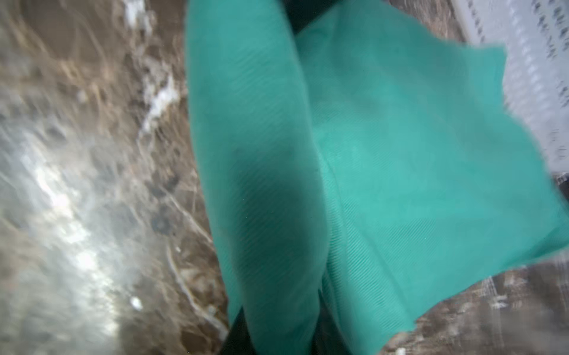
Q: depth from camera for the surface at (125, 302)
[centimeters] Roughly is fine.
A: 9 cm
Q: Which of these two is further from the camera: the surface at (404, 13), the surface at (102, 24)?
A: the surface at (404, 13)
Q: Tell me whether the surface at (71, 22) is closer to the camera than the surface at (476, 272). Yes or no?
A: yes
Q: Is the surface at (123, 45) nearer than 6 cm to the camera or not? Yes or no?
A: no
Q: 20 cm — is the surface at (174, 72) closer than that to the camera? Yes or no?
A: yes
